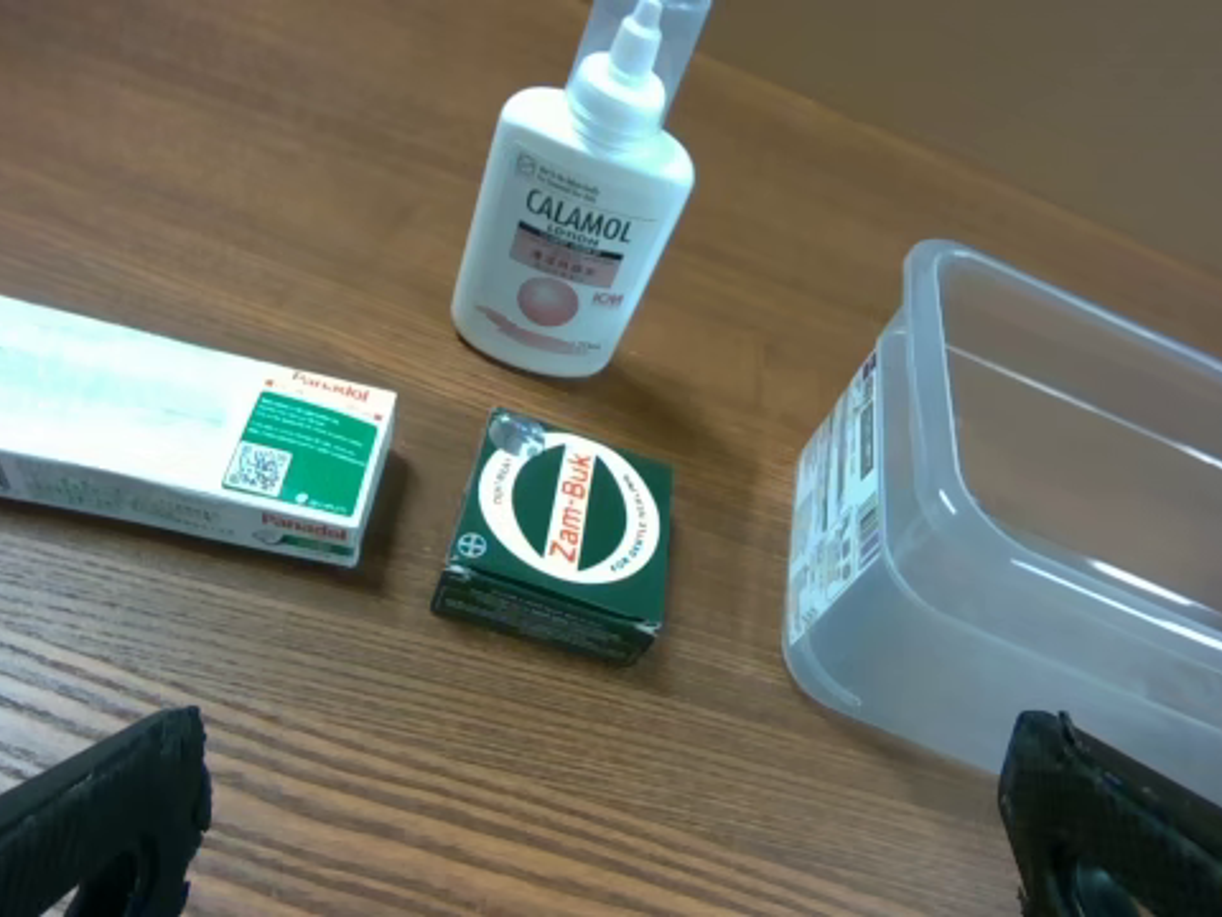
If the image were cropped to keep only x >= width / 2, would the part of the container @ (1108, 538) be cut out?
no
Splitting the photo down the middle, which half would be wrong to throw away if the white-and-green carton @ (57, 408) is needed, right or left?
left
If you read the photo like a line of English text, does the container @ (1108, 538) come before or after the middle?
after
With x growing to the right, is centre_x minus the white-and-green carton @ (57, 408)'s x greater than zero?
yes
